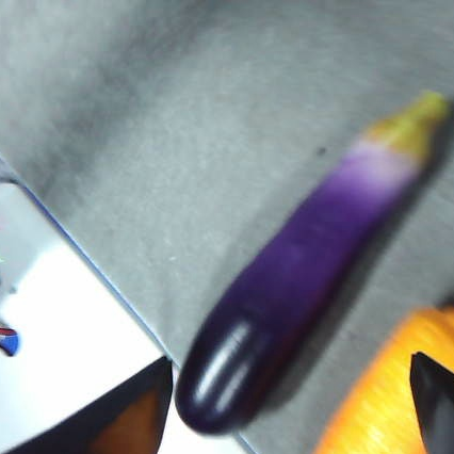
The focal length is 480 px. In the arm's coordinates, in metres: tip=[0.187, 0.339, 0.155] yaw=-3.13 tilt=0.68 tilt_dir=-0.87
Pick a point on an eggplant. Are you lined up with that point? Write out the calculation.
Eggplant: at (250, 336)
Going straight down, the gripper lands at: (386, 351)
Gap right in the picture ≈ -0.064 m
Gap up in the picture ≈ 0.004 m
Picture right, in the arm's axes = (cos(yaw), sin(yaw)) = (cos(-3.13), sin(-3.13)) = (-1.000, -0.012)
Picture up, in the arm's axes = (-sin(yaw), cos(yaw)) = (0.012, -1.000)
Move = gap right * picture right + gap up * picture up = -0.064 * (-1.000, -0.012) + 0.004 * (0.012, -1.000) = (0.064, -0.003) m
New position = tip + move = (0.187, 0.339) + (0.064, -0.003) = (0.251, 0.336) m
Length of the move = sqrt(0.064^2 + (-0.003)^2) = 0.064 m
Lined up (within 0.02 m)? 0.064 >= 0.02, so no
